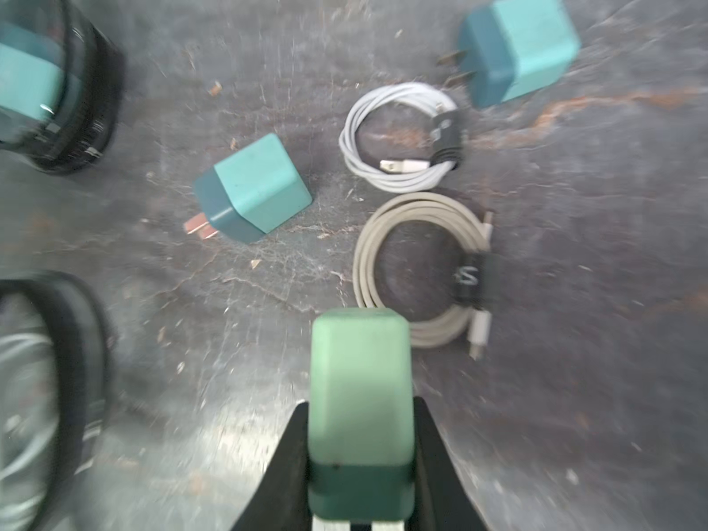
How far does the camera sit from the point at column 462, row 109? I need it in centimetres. 17 cm.
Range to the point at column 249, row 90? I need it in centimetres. 19 cm.
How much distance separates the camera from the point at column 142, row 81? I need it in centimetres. 20 cm.
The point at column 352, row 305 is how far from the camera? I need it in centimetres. 16 cm.
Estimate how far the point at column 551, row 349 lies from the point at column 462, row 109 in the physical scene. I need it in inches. 5 in.
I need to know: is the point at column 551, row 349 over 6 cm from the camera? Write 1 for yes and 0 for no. 1
